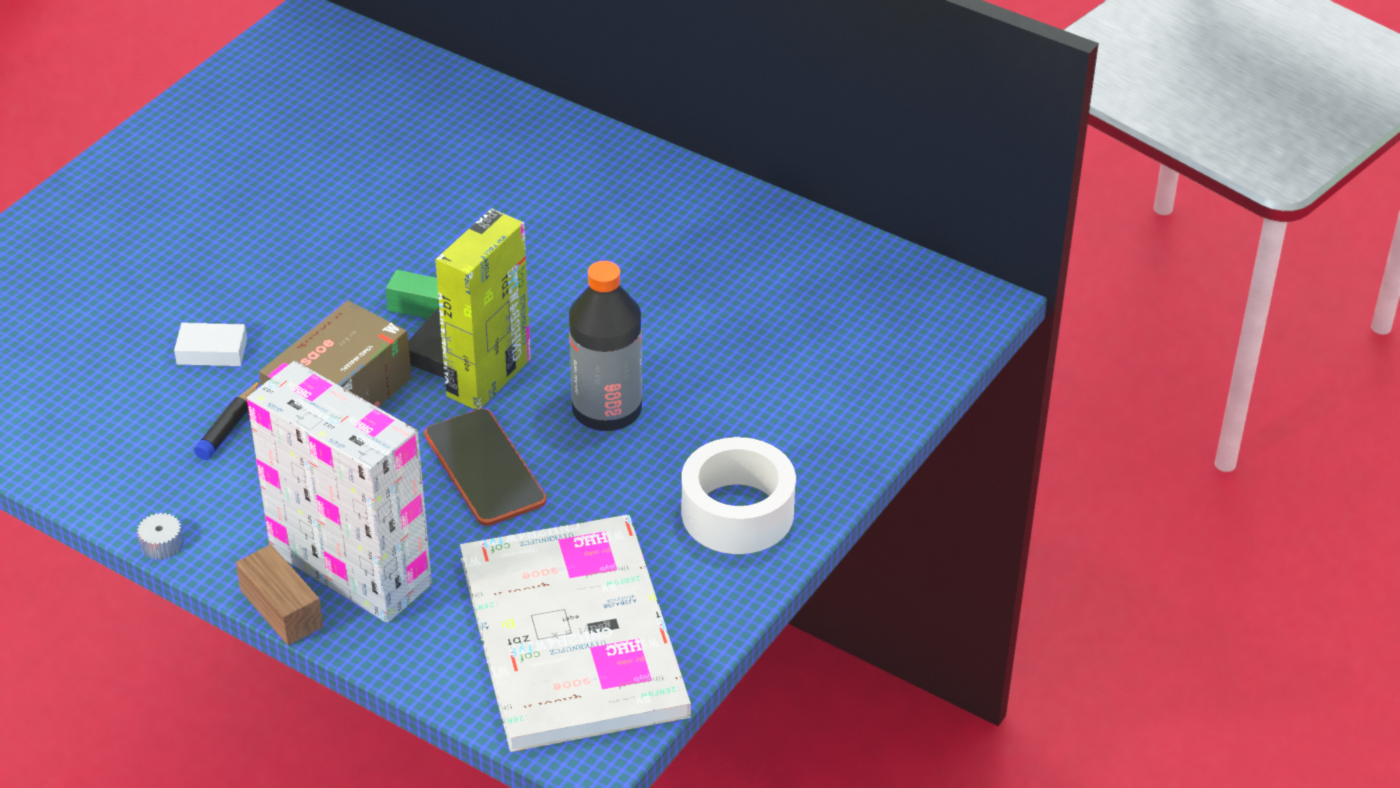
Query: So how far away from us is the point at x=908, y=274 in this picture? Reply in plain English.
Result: The point at x=908, y=274 is at a depth of 9.0 feet.
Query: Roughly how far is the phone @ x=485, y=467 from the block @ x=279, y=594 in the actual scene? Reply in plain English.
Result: A straight line from the phone @ x=485, y=467 to the block @ x=279, y=594 would be 0.9 feet long.
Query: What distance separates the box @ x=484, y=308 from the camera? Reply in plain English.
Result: Looking through the camera, the box @ x=484, y=308 is about 8.3 feet away.
